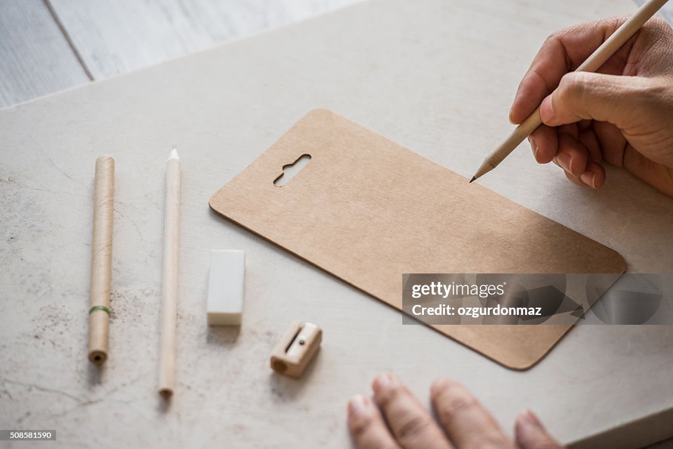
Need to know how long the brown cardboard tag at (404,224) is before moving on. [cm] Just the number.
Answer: 19.8
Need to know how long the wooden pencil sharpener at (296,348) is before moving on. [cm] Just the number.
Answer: 2.7
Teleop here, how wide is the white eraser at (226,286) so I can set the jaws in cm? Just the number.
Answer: 1.6
